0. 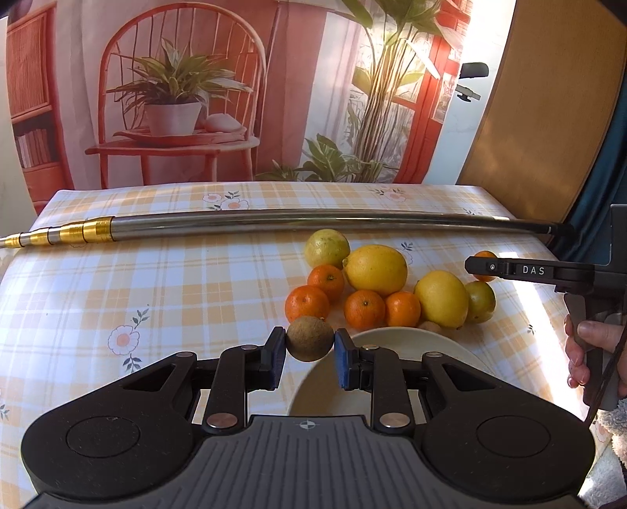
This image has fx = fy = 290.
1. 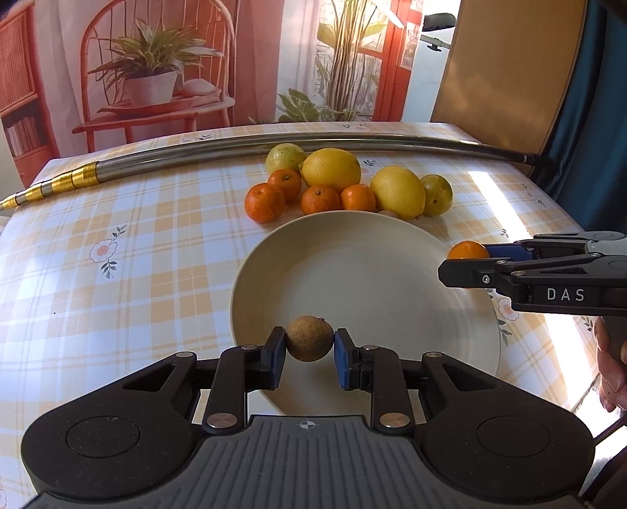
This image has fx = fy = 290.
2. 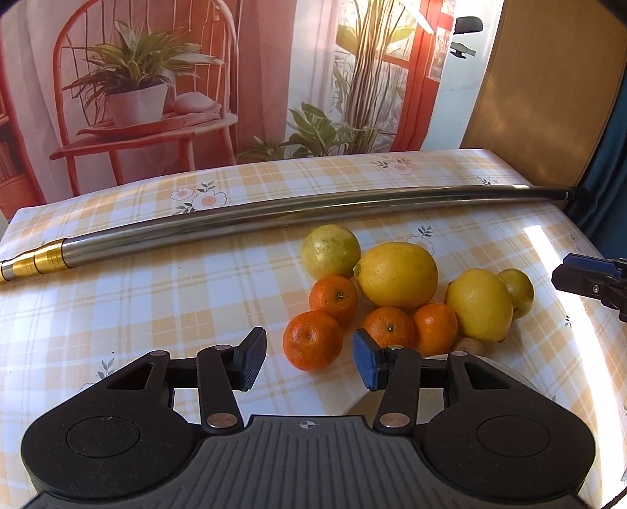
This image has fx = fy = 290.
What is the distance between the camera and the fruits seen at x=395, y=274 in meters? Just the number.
0.196
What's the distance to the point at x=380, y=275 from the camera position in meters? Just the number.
0.198
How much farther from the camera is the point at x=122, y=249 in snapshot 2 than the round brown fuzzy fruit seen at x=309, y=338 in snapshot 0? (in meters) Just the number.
0.089
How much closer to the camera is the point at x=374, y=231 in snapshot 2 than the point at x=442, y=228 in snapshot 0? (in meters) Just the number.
0.114
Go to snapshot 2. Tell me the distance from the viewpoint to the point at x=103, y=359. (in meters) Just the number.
0.171
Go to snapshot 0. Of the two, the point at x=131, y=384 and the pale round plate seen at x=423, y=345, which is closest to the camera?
point at x=131, y=384
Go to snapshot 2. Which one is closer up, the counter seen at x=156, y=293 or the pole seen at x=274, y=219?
counter
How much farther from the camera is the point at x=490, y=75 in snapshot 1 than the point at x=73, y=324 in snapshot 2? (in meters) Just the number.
0.317
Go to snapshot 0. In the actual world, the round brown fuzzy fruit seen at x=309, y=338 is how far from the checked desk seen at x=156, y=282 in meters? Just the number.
0.199
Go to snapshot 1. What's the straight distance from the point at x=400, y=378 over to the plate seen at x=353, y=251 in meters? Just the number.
0.180
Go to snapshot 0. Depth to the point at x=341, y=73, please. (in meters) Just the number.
0.585
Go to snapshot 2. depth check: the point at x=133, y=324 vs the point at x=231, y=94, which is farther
point at x=231, y=94
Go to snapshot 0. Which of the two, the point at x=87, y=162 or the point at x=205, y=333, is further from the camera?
point at x=87, y=162
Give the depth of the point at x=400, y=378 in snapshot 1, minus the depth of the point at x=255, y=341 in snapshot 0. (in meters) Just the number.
-0.162
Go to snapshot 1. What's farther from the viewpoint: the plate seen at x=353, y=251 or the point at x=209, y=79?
point at x=209, y=79
